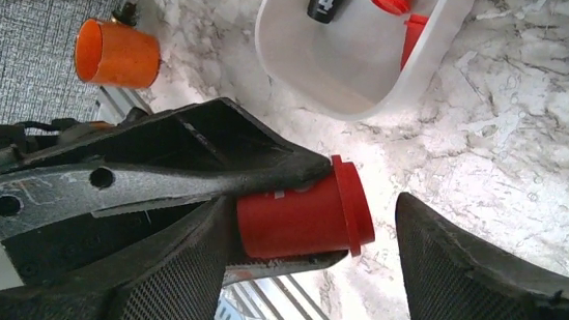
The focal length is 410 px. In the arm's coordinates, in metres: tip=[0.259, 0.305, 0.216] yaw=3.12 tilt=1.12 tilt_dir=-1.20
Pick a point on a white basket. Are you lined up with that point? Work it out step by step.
White basket: at (341, 63)
Where the gripper would land if lowered vertically: (304, 206)
Offset right in the picture ≈ -0.117 m (measured in the arm's xy plane; from this camera angle, the point appears right of the landing spot)
Offset up in the picture ≈ 0.129 m
Picture right, in the arm's axes = (cos(yaw), sin(yaw)) = (cos(3.12), sin(3.12)) = (-1.000, 0.022)
Picture up, in the arm's axes = (-sin(yaw), cos(yaw)) = (-0.022, -1.000)
Move = offset right * picture right + offset up * picture up = -0.117 * (-1.000, 0.022) + 0.129 * (-0.022, -1.000) = (0.114, -0.132) m
New position = tip + move = (0.259, 0.305) + (0.114, -0.132) = (0.373, 0.173) m
Distance to move = sqrt(0.114^2 + (-0.132)^2) = 0.174 m
Lined up (within 0.02 m)? 0.174 >= 0.02, so no
